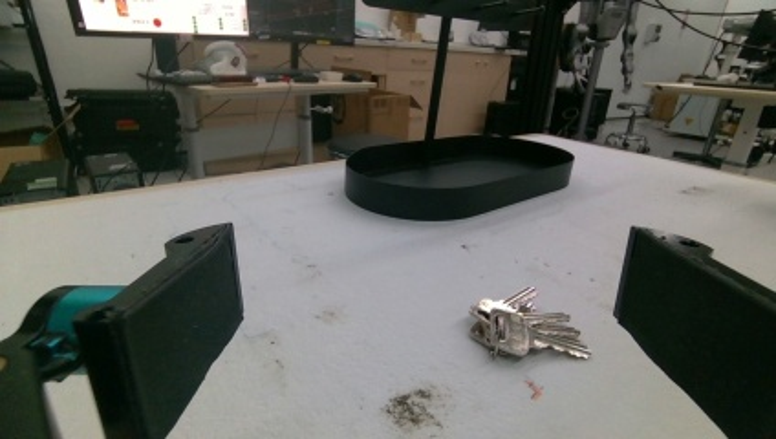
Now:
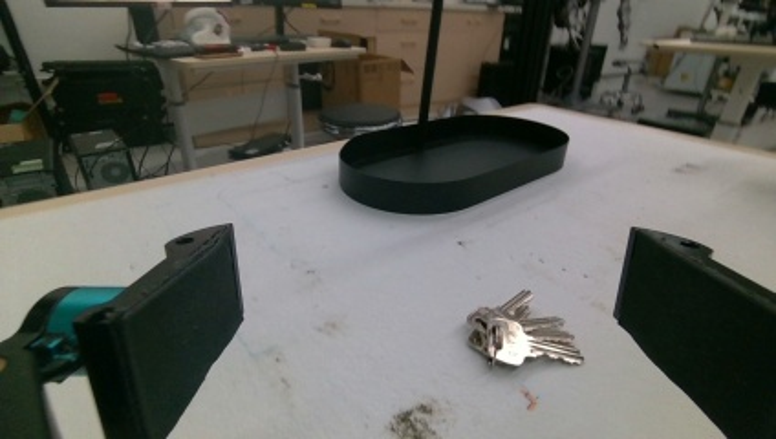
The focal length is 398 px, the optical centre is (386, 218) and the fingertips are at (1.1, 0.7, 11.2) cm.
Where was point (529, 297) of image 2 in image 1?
[534, 293]
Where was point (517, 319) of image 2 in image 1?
[520, 312]
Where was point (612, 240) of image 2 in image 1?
[618, 249]
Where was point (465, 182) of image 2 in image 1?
[470, 190]
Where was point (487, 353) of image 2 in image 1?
[489, 344]
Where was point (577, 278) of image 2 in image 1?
[583, 282]
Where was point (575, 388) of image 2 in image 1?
[581, 381]
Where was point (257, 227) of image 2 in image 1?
[260, 226]
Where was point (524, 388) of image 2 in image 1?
[528, 379]
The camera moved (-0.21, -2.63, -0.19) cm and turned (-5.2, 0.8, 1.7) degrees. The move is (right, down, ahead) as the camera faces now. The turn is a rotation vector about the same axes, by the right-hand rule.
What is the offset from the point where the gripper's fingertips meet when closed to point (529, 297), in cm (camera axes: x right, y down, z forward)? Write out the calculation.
Match in image 1: (534, 293)
Lens distortion: small
Without the rotation = (534, 293) rotated by (5.2, -0.8, -1.7) degrees = (528, 252)
Disparity in y = 252 - 297 = -45 px
Pixels from centre = 252 - 218 = 34 px
Depth = (focal length * move down - pixels from centre * move ahead) / disparity = (398 * (-2.63) - 34 * (-0.19)) / (-45) = (-1046.74 - (-6.46)) / (-45) = -1040.28 / (-45) = 23.1 cm
Right of the camera = (x - centre x) * depth / focal length = (529 - 386) * 23.1 / 398 = 8.3 cm
Down from the camera = (y - centre y) * depth / focal length = (297 - 218) * 23.1 / 398 = 4.6 cm
From the fingertips = (right, down, depth) - fingertips = (8.3, 4.6, 23.1) - (1.1, 0.7, 11.2) = (7.2, 3.9, 11.9) cm
Between the fingers? no
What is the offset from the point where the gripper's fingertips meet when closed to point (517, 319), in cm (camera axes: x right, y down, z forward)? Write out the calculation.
Match in image 1: (520, 312)
Lens distortion: small
Without the rotation = (520, 312) rotated by (5.2, -0.8, -1.7) degrees = (514, 270)
Disparity in y = 270 - 319 = -49 px
Pixels from centre = 270 - 218 = 52 px
Depth = (focal length * move down - pixels from centre * move ahead) / disparity = (398 * (-2.63) - 52 * (-0.19)) / (-49) = (-1046.74 - (-9.88)) / (-49) = -1036.86 / (-49) = 21.2 cm
Right of the camera = (x - centre x) * depth / focal length = (517 - 386) * 21.2 / 398 = 7.0 cm
Down from the camera = (y - centre y) * depth / focal length = (319 - 218) * 21.2 / 398 = 5.4 cm
From the fingertips = (right, down, depth) - fingertips = (7.0, 5.4, 21.2) - (1.1, 0.7, 11.2) = (5.9, 4.7, 10.0) cm
Between the fingers? no
